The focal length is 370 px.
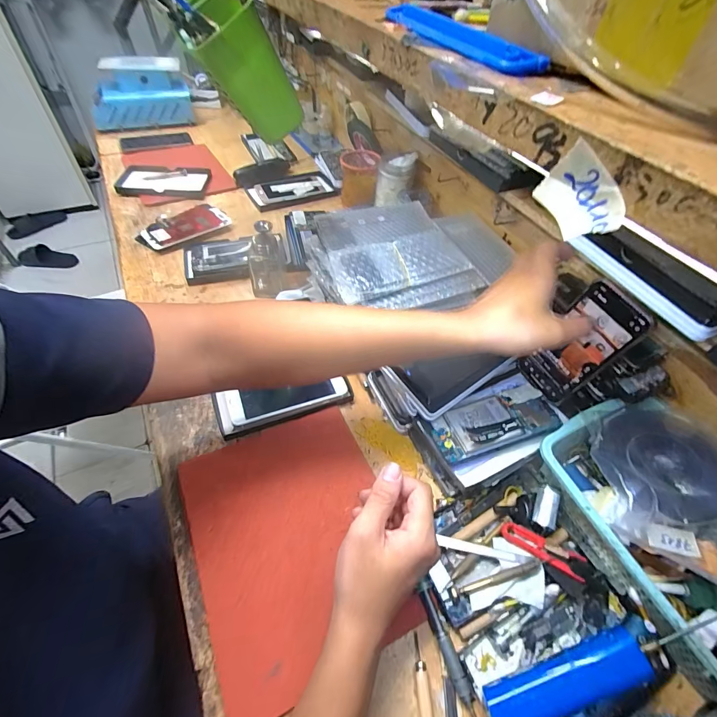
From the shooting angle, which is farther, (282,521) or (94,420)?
(94,420)

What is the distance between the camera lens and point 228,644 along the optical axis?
34.3 cm

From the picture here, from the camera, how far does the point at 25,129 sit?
1.431m

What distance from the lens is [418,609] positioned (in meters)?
0.367

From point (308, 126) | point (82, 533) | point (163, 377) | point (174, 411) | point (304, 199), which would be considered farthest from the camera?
point (308, 126)

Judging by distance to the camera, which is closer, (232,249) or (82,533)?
(82,533)

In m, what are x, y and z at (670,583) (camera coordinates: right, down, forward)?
(0.304, 0.218, 0.363)

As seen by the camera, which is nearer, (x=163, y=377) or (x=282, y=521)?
(x=163, y=377)

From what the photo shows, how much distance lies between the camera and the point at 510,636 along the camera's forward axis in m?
0.354

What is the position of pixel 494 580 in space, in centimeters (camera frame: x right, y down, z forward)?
(13.7, 22.2, 37.7)

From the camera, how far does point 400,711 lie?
1.069 ft

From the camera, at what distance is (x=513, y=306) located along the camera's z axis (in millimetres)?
348

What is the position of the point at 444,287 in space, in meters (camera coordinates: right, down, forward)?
(0.115, -0.095, 0.491)

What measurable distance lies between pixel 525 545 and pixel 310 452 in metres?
0.258

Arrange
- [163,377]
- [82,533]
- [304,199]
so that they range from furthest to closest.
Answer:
[304,199] → [82,533] → [163,377]

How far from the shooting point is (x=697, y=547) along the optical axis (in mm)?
354

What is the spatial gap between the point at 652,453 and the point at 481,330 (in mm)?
257

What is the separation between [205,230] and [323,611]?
2.155 ft

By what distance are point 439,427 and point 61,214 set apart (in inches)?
77.41

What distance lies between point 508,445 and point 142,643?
0.446m

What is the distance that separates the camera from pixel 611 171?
12.0 centimetres

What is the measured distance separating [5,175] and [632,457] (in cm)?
215.6

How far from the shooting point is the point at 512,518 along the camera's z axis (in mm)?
412
